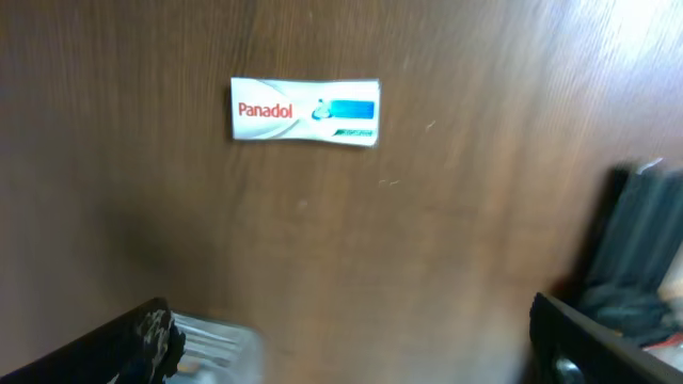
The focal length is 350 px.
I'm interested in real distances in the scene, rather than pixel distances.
Query: Measure how far the point at (65, 356) and the point at (240, 225) are from each other.
Result: About 29.2cm apart.
Query: Please tell me the depth of the point at (65, 356) as seen from the camera.
Result: The point at (65, 356) sits about 6.4cm away.
Query: What depth would a depth sensor at the camera report for the point at (58, 223)?
Result: The camera is 38.1cm from the point at (58, 223).
Query: Find the distance between the point at (58, 223) and the point at (423, 142).
Result: Roughly 40.2cm in a straight line.
Query: Under 50cm from the camera, the point at (287, 176)?
Result: Yes.
Query: Looking at this photo, what's the depth of the point at (250, 206)?
Result: Its depth is about 34.4cm.
Query: Let me know the depth of the point at (313, 249).
Result: The depth is 34.8cm.
